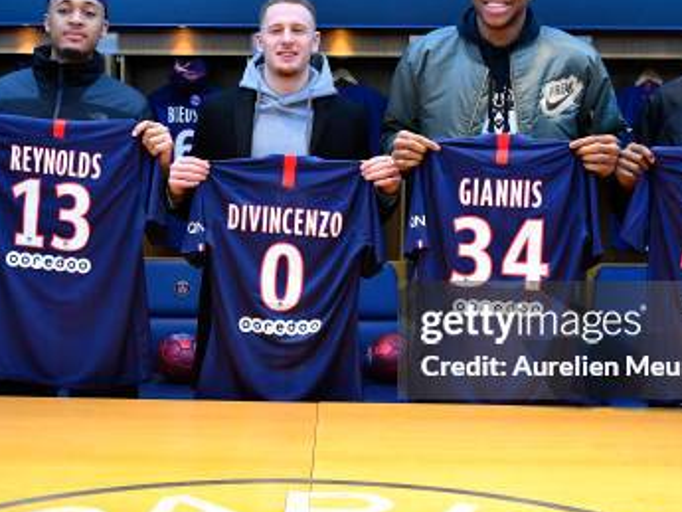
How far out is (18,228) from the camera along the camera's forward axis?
3348 millimetres

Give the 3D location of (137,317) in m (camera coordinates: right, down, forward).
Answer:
(-0.62, 0.19, 3.39)

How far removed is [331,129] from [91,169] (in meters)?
0.73

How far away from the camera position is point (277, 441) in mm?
2673

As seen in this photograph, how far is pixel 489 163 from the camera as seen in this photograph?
334cm

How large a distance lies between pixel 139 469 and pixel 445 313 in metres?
1.23

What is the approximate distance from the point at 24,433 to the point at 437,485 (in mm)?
1031

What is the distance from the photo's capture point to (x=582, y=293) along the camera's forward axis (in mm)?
3374

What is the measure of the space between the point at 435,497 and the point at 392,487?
0.10m

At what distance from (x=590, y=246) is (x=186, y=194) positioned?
48.0 inches

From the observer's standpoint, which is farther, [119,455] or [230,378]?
[230,378]

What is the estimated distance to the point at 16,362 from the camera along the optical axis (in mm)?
3365

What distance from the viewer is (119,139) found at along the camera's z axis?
3.35 meters

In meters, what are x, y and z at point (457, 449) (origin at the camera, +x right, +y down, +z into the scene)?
(0.27, 0.45, 2.65)

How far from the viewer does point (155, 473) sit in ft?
7.78

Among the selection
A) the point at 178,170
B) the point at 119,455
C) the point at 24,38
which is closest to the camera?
the point at 119,455

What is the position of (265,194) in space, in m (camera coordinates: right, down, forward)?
(-0.22, -0.18, 3.33)

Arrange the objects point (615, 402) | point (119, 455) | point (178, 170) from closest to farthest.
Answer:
1. point (119, 455)
2. point (178, 170)
3. point (615, 402)

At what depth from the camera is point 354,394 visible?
340 cm

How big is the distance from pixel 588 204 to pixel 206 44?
12.4ft

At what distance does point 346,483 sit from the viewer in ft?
7.64

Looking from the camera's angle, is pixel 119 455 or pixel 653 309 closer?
pixel 119 455

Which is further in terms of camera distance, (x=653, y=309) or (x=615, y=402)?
(x=615, y=402)
